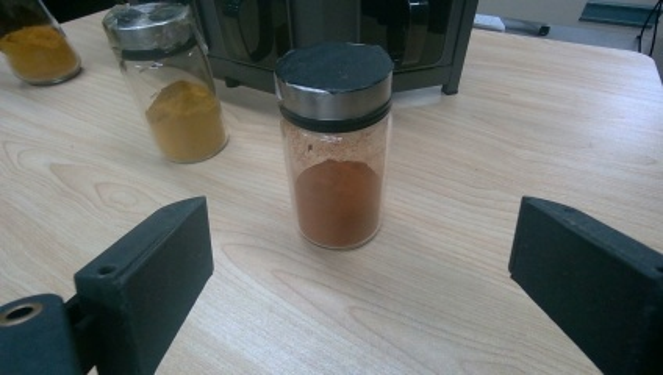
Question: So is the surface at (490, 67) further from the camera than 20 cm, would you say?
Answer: yes

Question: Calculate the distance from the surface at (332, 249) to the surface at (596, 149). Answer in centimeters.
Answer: 23.5 cm

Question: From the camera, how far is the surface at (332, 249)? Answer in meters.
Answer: 0.208 m

